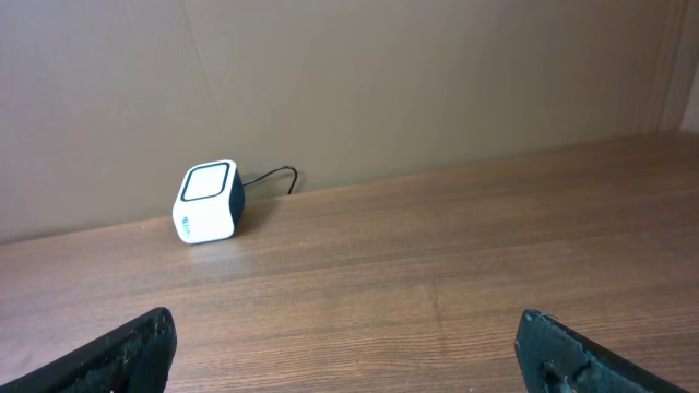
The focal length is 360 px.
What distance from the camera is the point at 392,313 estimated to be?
1.128 feet

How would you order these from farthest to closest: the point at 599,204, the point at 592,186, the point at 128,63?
the point at 128,63, the point at 592,186, the point at 599,204

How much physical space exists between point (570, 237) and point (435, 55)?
329mm

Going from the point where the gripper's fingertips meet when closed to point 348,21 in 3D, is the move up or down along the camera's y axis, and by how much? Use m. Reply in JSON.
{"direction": "up", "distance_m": 0.298}

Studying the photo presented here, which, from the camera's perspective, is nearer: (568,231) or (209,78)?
(568,231)

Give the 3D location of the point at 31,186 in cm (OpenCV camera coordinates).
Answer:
(-59.4, -1.7, 66.1)

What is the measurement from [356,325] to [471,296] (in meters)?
0.12

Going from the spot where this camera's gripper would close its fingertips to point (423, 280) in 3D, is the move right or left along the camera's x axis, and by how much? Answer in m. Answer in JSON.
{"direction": "right", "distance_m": 0.083}

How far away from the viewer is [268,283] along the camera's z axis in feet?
1.39

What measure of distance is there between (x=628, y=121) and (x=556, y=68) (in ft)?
0.55

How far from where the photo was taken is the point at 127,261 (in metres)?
0.54

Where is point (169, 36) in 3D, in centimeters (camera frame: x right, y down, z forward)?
(-27.3, -24.6, 54.4)

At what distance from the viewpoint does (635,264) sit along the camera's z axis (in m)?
0.34

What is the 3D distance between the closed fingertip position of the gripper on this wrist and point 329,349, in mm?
247

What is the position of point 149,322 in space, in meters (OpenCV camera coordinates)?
(-0.047, 0.030, 0.083)

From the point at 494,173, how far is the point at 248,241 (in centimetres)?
40.1

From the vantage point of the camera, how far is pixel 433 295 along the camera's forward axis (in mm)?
355

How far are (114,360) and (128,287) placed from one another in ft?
1.57

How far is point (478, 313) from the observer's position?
32.3 cm

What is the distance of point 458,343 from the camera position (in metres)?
0.30

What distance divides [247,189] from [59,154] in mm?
340

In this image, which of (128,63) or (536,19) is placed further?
(128,63)

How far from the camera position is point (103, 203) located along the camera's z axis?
0.68 m

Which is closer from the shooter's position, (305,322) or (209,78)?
(305,322)

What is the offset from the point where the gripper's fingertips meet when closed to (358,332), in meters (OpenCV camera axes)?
(0.012, 0.093, 0.236)

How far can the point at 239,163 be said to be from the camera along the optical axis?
638mm

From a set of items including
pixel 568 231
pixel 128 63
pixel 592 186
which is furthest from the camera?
pixel 128 63
